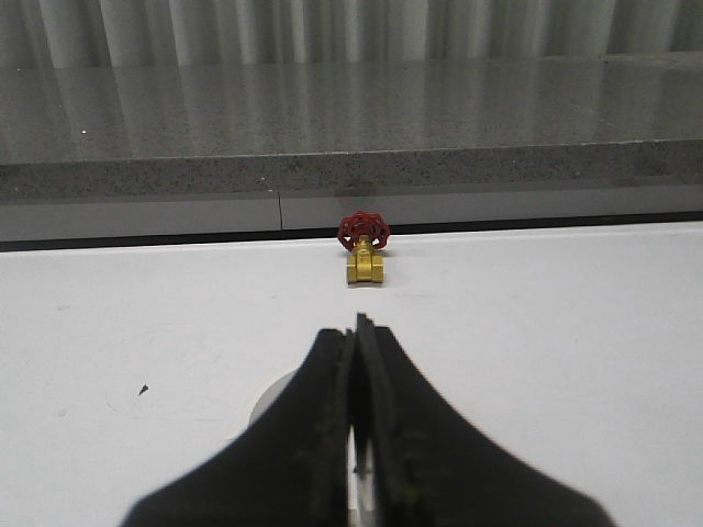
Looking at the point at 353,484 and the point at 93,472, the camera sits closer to the point at 353,484.
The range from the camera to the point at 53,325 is 46.0 centimeters.
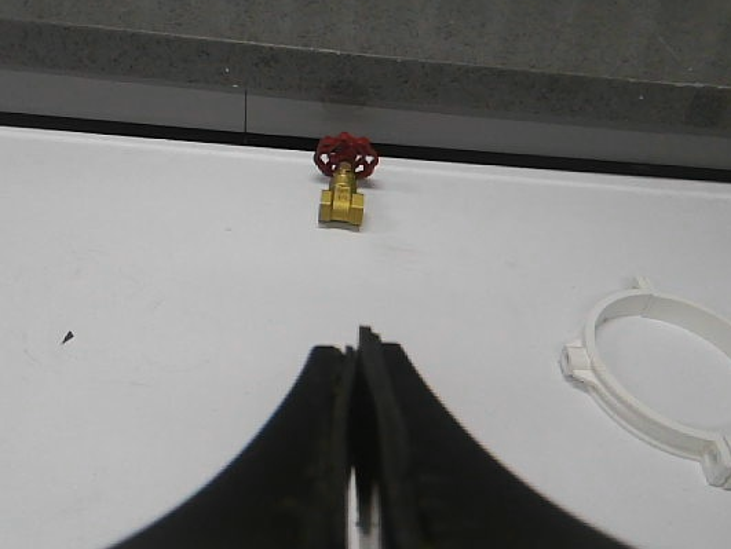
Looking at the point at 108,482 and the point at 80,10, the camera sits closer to the point at 108,482.
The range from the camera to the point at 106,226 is 49.1 centimeters.
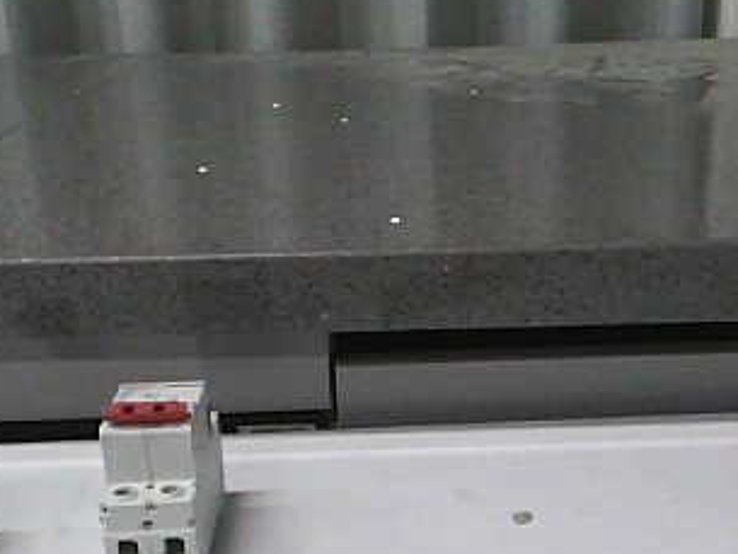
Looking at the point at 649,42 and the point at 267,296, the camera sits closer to the point at 267,296.
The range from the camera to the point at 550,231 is 57.4 centimeters.
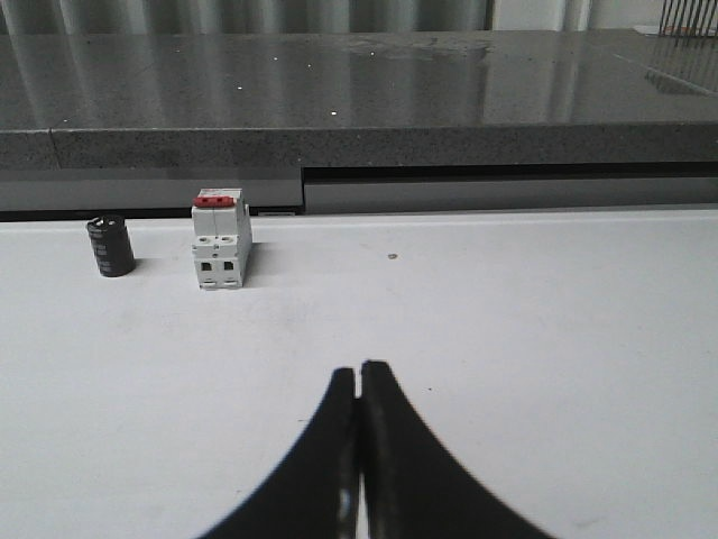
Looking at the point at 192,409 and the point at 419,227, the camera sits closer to the point at 192,409.
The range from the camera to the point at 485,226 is 56.1 centimeters.
